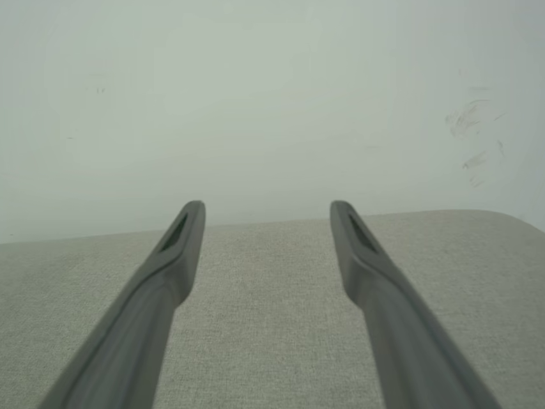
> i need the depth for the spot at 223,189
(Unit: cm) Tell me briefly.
Looking through the camera, the spot at 223,189 is about 71.5 centimetres away.
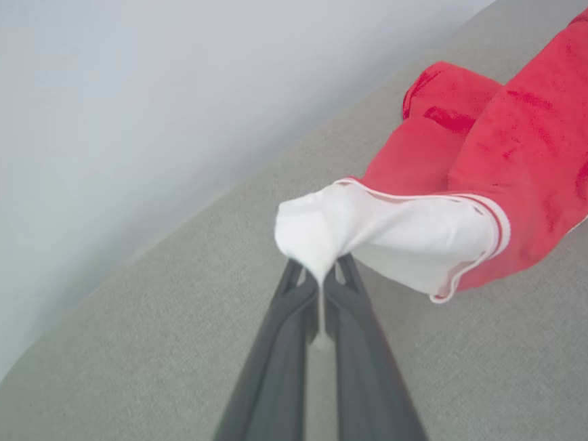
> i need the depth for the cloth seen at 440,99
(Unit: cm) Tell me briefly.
Looking through the camera, the cloth seen at 440,99 is about 42.4 centimetres away.
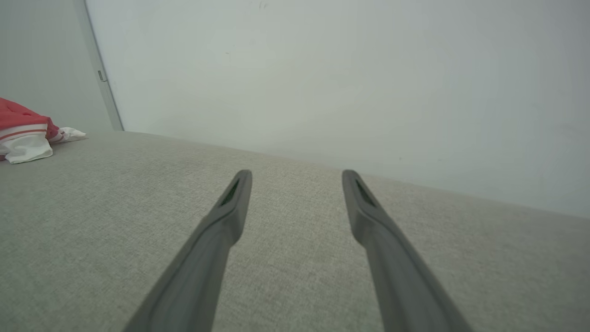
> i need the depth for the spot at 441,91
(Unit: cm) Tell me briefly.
Looking through the camera, the spot at 441,91 is about 39.2 centimetres away.
